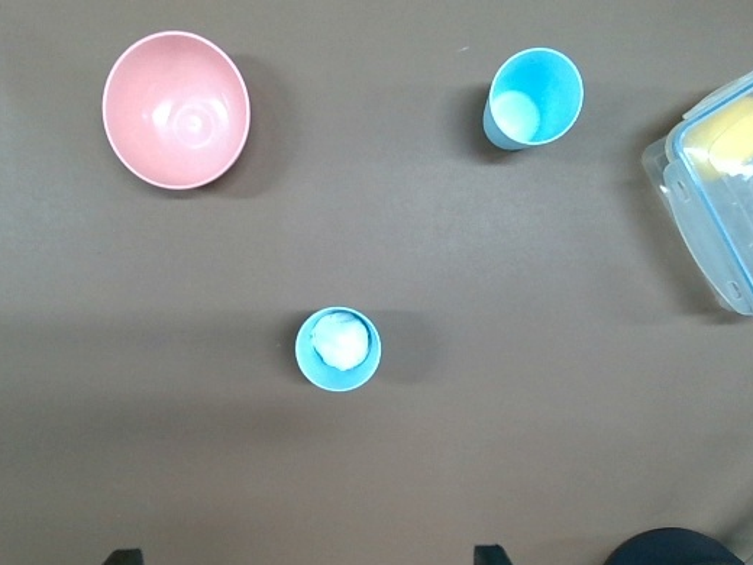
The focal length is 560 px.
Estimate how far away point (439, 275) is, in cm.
56.4
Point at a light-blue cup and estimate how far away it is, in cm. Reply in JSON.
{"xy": [536, 90], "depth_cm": 50.9}
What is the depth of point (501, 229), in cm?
55.3
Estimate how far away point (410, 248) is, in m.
0.561
